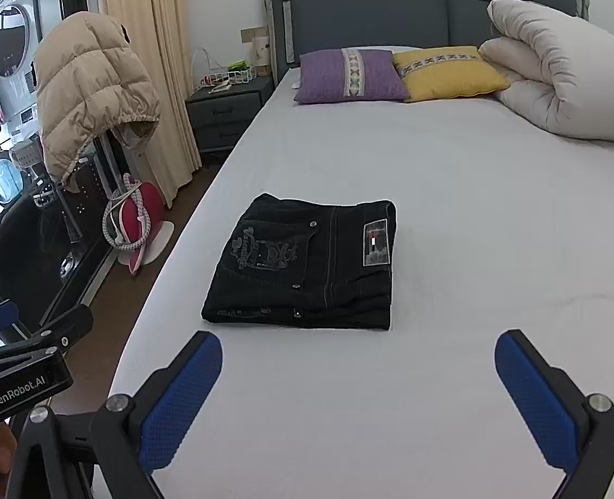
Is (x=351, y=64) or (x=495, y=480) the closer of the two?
(x=495, y=480)

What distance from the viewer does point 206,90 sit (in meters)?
1.751

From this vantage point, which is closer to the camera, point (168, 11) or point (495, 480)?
point (495, 480)

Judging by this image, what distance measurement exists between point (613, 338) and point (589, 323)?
0.044 m

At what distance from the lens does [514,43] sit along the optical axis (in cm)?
89.9

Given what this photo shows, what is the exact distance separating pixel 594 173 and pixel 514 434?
2.448 ft

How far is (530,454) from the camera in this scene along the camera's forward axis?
0.230m

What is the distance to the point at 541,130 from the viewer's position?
82.8 centimetres

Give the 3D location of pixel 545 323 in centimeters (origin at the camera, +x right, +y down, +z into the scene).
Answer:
(29.9, 9.9, 34.0)

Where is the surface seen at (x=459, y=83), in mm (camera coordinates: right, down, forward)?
(567, -638, 1069)

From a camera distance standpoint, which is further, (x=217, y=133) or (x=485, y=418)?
(x=217, y=133)

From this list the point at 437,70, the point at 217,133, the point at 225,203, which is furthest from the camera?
the point at 217,133

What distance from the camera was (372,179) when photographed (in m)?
0.663

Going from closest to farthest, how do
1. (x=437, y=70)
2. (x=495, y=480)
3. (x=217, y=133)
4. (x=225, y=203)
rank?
(x=495, y=480) < (x=225, y=203) < (x=437, y=70) < (x=217, y=133)

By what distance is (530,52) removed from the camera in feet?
2.658

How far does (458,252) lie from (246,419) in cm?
37.2

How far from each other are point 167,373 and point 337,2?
1.983 meters

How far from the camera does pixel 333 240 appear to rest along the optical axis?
531 millimetres

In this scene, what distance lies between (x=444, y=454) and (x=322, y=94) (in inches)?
46.59

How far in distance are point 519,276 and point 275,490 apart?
1.367ft

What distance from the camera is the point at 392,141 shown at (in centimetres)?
81.0

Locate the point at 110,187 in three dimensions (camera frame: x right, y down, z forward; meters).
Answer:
(-0.974, -0.283, 1.413)

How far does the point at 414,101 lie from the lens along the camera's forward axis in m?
1.112
